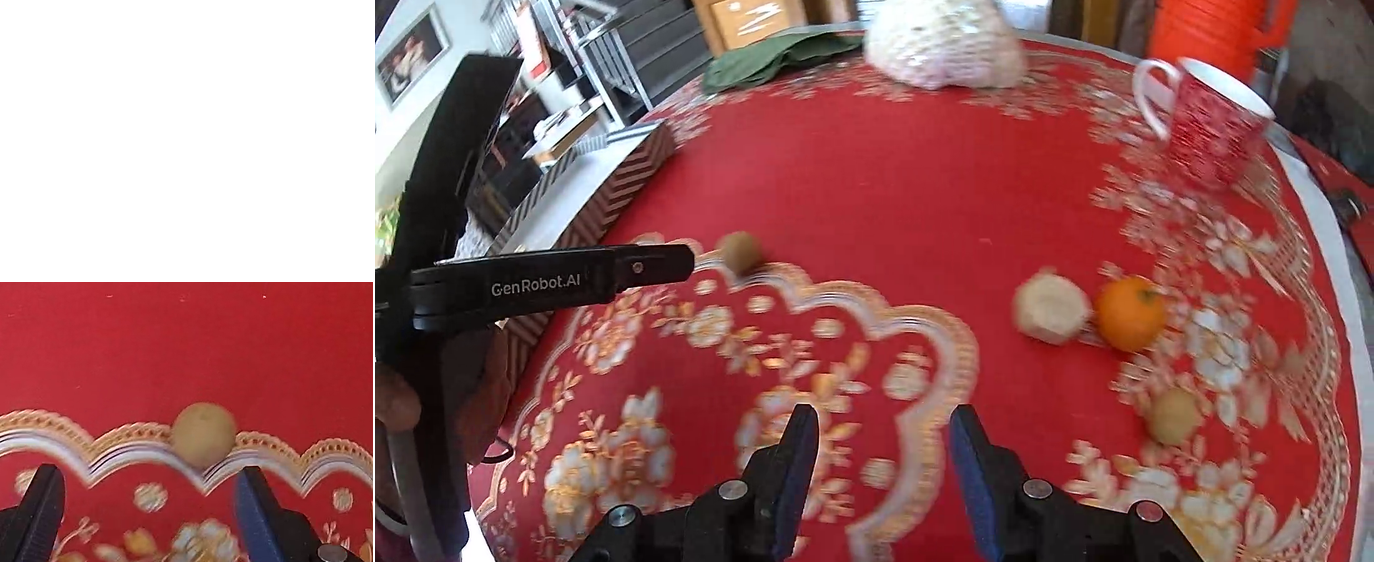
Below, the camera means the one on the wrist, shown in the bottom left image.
Planning a pinch grasp on the round tan-brown fruit @ [205, 436]: how wide is it?

25 mm

distance from camera to the round tan-brown fruit @ [205, 436]?
(A) 74 mm (B) 38 mm (C) 281 mm (D) 144 mm

(D)

